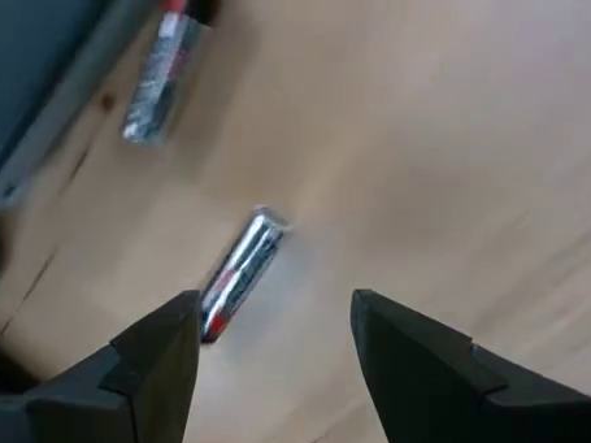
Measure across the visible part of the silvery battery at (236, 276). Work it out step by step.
Actual size ≈ 1.3 cm
Opposite edges: (219, 265), (252, 286)
Size in the image = √((252 - 219)² + (286 - 265)²) = 39 px
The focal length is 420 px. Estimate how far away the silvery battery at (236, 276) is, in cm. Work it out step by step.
Depth = focal length × actual size / size in the image = 420 × 1.3 / 39 = 14.0 cm
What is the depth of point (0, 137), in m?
0.12
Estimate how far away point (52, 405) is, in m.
0.04
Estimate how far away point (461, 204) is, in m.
0.12
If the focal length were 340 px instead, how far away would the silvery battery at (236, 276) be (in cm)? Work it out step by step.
Depth = focal length × actual size / size in the image = 340 × 1.3 / 39 = 11.3 cm
